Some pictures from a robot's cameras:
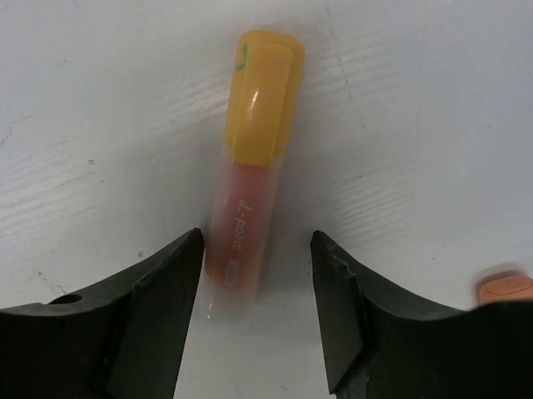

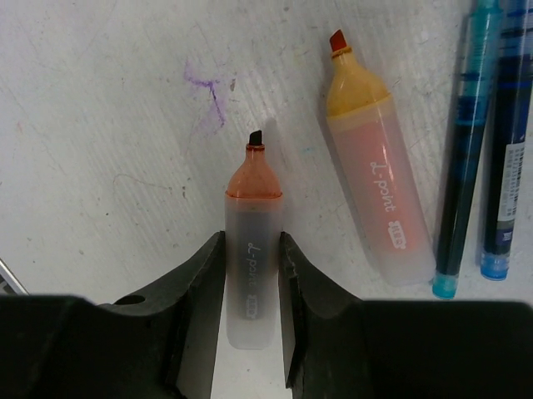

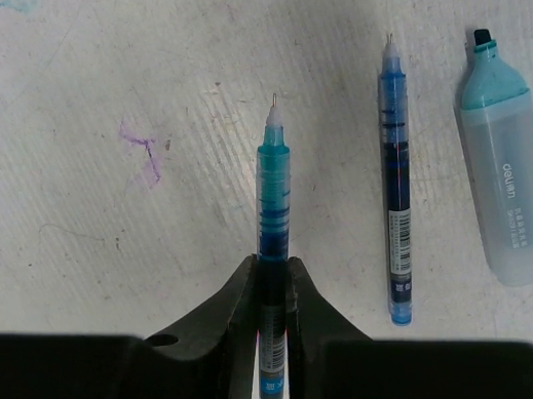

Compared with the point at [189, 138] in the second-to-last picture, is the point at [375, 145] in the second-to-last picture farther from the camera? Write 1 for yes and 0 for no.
0
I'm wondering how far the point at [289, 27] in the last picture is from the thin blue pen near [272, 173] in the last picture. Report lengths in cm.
Estimated: 6.8 cm.
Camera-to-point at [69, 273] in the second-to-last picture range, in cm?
Roughly 20.7 cm from the viewpoint.
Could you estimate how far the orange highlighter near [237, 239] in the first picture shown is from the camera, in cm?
13.6 cm from the camera.
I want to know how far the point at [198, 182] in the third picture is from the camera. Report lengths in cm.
Roughly 17.9 cm.
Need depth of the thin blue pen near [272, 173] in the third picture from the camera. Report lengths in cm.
It's about 11.5 cm away.
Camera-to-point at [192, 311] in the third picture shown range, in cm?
Close to 9.3 cm.
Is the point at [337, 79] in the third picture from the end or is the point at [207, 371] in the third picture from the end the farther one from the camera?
The more distant is the point at [207, 371] in the third picture from the end.
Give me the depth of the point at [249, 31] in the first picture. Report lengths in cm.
I'd estimate 11.7 cm.
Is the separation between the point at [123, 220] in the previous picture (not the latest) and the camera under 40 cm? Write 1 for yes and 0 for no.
1
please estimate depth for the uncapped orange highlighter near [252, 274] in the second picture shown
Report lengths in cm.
Maybe 13.8 cm.
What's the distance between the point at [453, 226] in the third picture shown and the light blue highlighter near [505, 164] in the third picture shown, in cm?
My estimate is 3.6 cm.
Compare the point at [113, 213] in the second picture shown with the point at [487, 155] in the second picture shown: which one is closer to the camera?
The point at [487, 155] in the second picture shown, by the look of it.
